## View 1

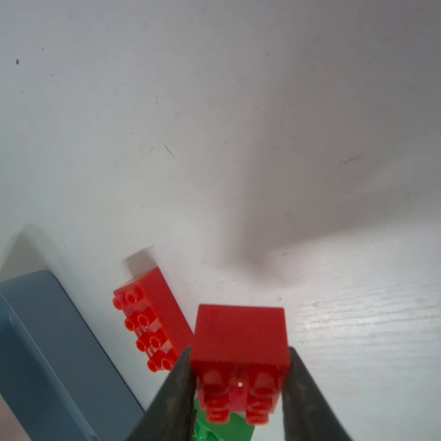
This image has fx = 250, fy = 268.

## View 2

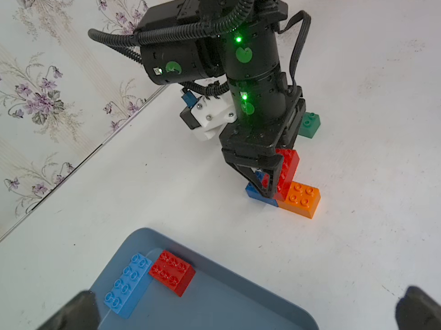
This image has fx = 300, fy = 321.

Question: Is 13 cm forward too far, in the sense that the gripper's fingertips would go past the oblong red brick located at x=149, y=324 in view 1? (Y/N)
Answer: Y

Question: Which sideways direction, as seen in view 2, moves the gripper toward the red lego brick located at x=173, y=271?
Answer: left

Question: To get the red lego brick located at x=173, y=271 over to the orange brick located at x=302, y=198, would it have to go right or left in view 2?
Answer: right

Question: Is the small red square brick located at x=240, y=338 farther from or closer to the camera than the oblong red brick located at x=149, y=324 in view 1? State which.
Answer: closer

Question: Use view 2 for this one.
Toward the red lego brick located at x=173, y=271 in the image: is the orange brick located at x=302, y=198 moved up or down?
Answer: down

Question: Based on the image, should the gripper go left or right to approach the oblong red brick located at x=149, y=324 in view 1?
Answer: left

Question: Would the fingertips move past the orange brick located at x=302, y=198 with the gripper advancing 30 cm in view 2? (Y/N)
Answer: Y

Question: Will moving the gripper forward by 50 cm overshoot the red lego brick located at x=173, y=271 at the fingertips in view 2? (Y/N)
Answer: Y

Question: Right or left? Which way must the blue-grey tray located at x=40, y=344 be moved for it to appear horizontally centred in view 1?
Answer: right

